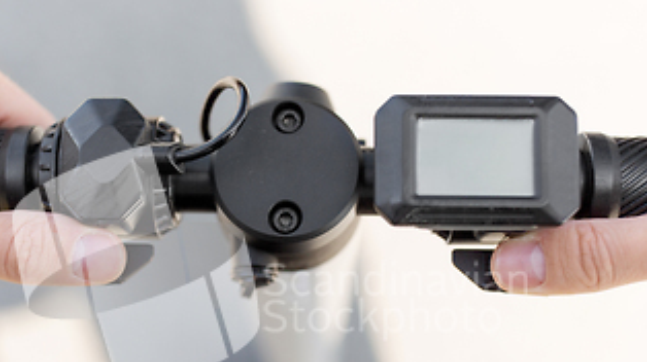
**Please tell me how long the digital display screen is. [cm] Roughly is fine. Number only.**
4

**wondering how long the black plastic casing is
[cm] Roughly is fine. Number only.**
6

